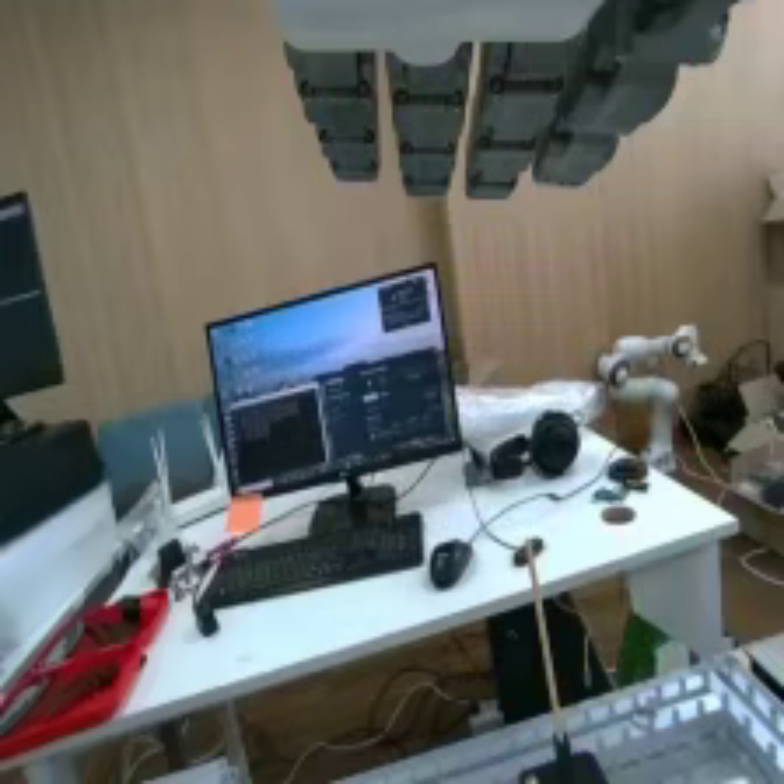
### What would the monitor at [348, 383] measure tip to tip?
Roughly 0.533 metres at its longest.

